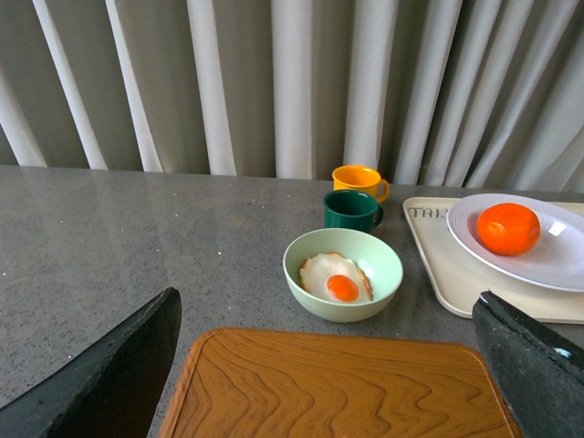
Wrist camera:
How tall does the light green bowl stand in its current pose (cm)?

Approximately 4.9cm

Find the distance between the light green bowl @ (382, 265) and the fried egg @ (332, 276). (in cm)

Approximately 6.0cm

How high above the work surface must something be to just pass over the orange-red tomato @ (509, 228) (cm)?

Approximately 5.9cm

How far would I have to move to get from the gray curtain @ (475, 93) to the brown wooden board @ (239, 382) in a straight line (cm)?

Approximately 55.2cm

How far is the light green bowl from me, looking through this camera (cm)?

Approximately 42.4cm

